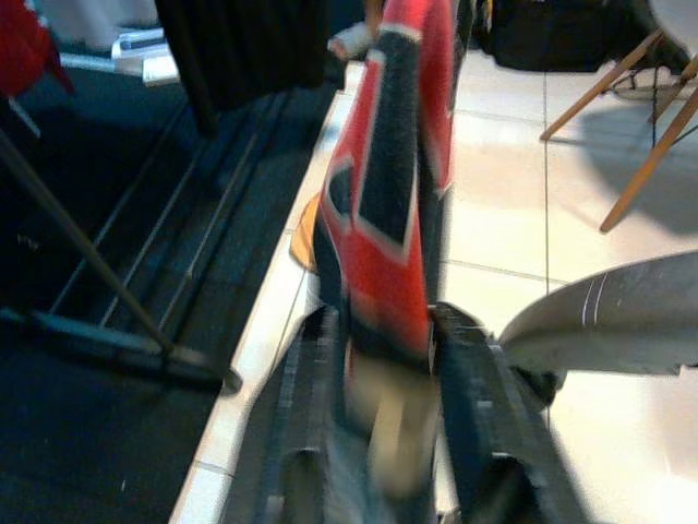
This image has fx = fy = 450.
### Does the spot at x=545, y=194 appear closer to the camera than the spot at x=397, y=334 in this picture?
No

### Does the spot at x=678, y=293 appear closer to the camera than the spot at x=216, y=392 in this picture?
Yes

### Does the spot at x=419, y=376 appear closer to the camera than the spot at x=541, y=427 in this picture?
No

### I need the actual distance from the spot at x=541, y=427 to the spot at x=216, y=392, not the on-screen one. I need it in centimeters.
88.0 cm

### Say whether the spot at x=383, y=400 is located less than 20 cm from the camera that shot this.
Yes

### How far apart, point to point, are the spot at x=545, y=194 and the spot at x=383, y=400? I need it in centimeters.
118.6 cm

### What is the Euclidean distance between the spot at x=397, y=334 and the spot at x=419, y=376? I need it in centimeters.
1.2 cm

